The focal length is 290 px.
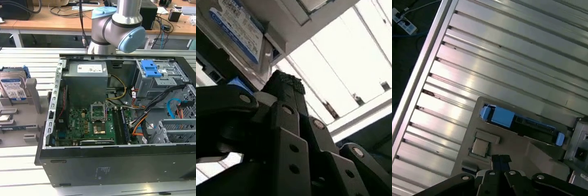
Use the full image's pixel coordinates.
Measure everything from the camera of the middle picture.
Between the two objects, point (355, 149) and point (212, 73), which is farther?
point (212, 73)

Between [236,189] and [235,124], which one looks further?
[235,124]

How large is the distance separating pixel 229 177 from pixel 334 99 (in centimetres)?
33.9

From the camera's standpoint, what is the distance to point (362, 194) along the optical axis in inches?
3.46

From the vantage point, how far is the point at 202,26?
196 millimetres

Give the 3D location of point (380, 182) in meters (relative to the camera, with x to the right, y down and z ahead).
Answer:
(0.031, 0.031, 0.106)

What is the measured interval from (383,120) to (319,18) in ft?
3.840

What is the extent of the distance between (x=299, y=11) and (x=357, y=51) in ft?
0.320

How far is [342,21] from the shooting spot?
1.156 ft

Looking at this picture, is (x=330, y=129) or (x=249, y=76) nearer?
(x=249, y=76)

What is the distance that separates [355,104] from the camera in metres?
0.414

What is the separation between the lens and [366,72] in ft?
1.278

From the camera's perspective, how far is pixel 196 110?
0.296ft

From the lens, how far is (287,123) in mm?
111

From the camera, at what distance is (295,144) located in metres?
0.096

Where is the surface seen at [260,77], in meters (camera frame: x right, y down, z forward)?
(-0.028, -0.017, 0.234)

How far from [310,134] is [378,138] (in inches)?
55.93

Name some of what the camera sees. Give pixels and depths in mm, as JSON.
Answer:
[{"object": "disk", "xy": [226, 19], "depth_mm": 243}]
